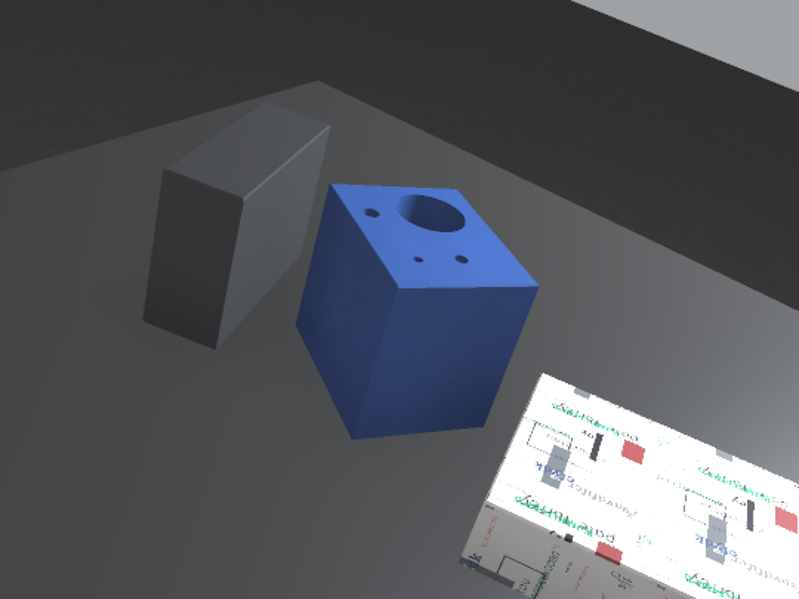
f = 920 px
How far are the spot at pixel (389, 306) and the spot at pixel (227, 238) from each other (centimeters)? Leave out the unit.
7.6
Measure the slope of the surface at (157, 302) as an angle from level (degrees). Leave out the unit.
90
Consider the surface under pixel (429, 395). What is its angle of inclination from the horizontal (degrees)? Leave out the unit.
90
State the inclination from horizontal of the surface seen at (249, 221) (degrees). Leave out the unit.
90
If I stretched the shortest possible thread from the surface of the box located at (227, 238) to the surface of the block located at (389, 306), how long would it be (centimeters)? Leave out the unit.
2.1
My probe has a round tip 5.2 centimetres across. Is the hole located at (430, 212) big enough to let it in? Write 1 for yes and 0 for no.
0
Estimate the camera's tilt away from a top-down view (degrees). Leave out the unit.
58
